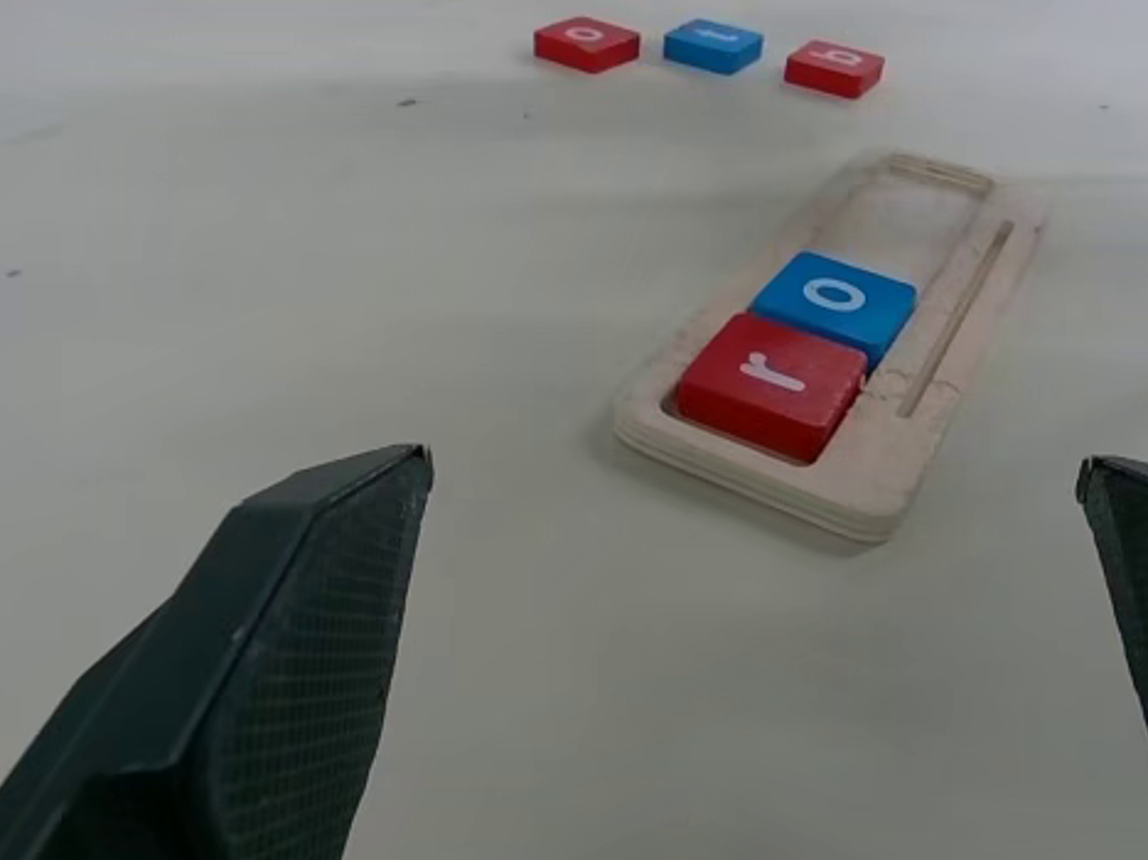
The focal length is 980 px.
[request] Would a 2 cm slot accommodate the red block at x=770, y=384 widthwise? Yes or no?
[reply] No.
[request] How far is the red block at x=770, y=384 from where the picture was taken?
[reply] 21.2 cm.
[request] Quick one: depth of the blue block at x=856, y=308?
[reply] 24.1 cm.
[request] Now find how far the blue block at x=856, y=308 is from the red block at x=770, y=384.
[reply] 4.2 cm.
